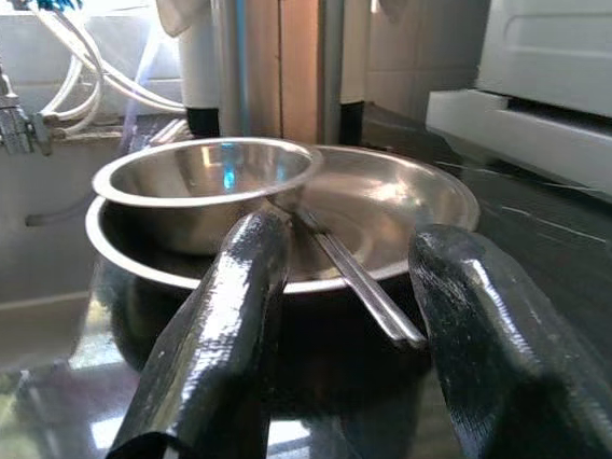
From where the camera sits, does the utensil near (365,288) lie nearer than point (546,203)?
yes
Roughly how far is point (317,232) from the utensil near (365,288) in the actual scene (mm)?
65 millimetres
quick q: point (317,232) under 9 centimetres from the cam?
no
